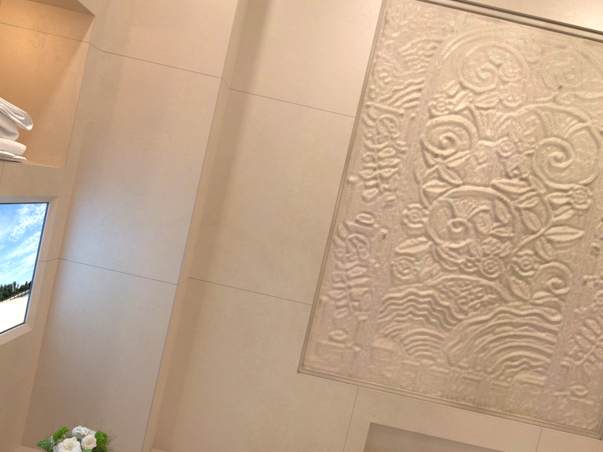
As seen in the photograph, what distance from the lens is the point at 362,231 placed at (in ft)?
5.78

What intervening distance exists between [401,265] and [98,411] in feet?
3.53

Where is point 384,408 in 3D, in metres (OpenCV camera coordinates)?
(0.28, 0.62, 1.77)

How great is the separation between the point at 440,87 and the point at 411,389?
1.03 metres

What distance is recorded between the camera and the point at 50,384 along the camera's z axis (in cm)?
162

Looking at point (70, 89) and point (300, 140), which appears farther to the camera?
point (300, 140)

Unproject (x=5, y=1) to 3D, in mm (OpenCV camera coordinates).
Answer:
(-838, -636, 1478)

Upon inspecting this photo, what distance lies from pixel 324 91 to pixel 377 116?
196 millimetres

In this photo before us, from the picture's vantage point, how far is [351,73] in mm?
1709

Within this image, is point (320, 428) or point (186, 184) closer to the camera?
point (186, 184)

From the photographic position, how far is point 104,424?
1.62 meters

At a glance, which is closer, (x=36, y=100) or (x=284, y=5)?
(x=36, y=100)

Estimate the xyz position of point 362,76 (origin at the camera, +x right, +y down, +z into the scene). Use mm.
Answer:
(200, -491, 1710)

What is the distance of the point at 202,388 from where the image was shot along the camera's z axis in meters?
1.77

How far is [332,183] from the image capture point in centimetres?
173

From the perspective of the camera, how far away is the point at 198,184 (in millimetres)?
1580

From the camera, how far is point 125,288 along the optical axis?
1598 mm

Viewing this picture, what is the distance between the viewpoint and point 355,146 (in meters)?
1.75

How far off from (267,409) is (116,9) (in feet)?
4.45

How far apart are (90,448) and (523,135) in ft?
5.28

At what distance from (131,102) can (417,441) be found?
147 centimetres
